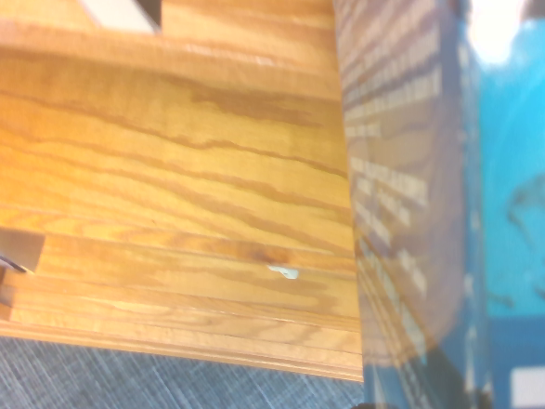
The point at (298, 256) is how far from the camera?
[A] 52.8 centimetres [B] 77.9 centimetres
[A]

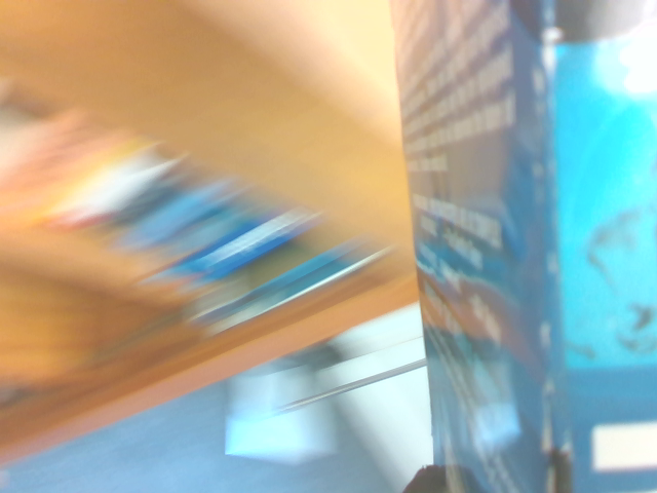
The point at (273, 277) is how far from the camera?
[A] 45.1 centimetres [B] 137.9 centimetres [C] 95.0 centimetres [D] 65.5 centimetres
[A]

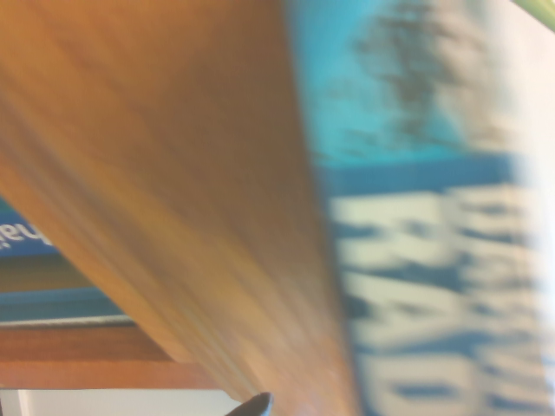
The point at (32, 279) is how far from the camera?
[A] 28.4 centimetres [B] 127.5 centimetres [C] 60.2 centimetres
[A]

